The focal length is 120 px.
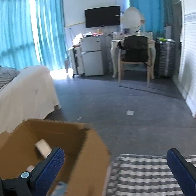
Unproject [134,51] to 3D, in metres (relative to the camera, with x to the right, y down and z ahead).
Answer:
(0.464, -0.633, 1.539)

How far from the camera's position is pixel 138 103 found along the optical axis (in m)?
1.44

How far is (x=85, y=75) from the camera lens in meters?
2.54

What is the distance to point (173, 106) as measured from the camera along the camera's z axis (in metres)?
1.30

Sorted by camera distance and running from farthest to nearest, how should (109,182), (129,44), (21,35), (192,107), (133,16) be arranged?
(21,35)
(133,16)
(129,44)
(192,107)
(109,182)

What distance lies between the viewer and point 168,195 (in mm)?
180

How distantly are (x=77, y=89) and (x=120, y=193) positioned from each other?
190.7cm

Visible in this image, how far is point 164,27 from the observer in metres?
1.89

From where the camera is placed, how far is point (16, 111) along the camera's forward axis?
0.91 metres

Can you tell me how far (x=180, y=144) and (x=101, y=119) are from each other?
0.81m

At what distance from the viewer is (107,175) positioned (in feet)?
0.87

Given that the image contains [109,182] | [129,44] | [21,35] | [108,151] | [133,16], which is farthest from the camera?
[21,35]

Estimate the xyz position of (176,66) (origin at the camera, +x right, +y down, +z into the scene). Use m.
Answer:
(1.351, -0.607, 1.853)

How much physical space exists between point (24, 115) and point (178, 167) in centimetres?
118.8

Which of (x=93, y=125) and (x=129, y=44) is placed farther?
(x=129, y=44)

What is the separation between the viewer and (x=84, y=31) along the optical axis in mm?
2442

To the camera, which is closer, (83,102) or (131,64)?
(83,102)

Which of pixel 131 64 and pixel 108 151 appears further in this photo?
pixel 131 64

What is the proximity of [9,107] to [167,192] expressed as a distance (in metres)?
1.12

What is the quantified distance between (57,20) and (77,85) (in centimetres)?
186.6

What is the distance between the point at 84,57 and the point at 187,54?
1793 millimetres

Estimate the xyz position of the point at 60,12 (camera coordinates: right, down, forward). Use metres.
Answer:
(-0.952, -2.075, 2.390)

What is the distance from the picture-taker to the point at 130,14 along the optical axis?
1.95 meters
